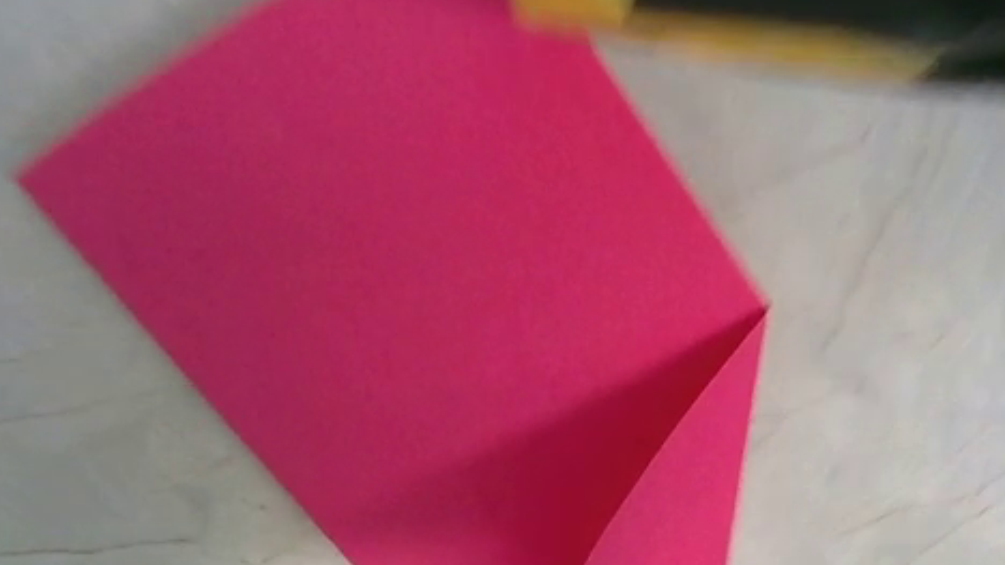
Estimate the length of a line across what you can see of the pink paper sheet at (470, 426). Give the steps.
Real size: about 10.3 cm
Edge pixels: (336, 542), (707, 224)
Apparent size = sqrt((707 - 336)^2 + (542 - 224)^2) = 489 px
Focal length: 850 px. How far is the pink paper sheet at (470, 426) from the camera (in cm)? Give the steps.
Depth = focal length * real size / apparent size = 850 * 10.3 / 489 = 17.9 cm
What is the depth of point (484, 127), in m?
0.170
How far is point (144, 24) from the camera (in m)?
0.149
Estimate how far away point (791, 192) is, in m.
0.199
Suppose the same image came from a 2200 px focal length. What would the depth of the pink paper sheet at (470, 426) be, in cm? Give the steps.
Depth = focal length * real size / apparent size = 2200 * 10.3 / 489 = 46.3 cm
